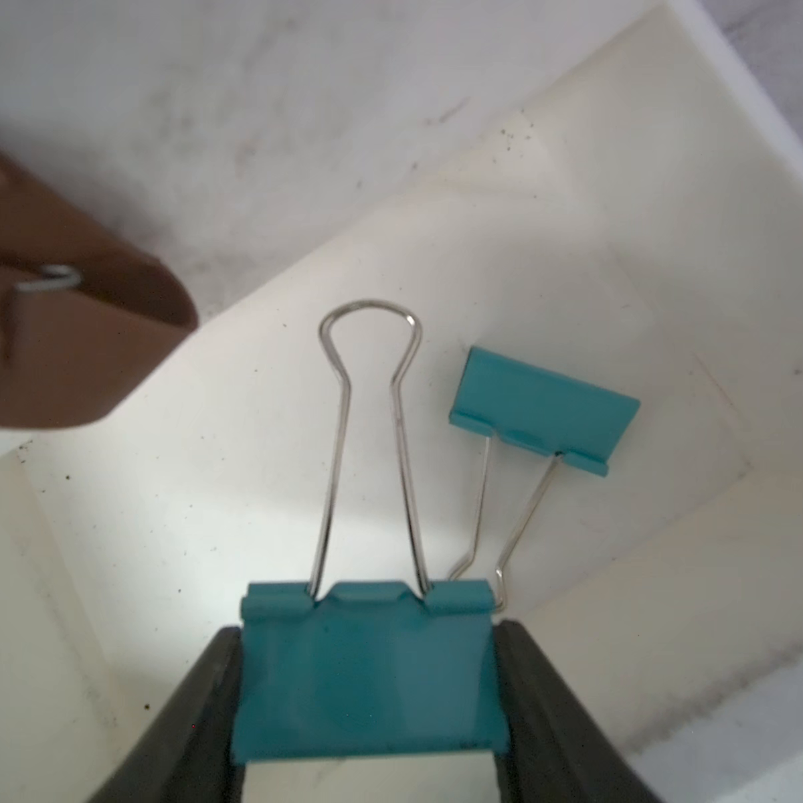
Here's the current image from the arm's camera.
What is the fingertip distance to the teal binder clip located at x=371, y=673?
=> 13 millimeters
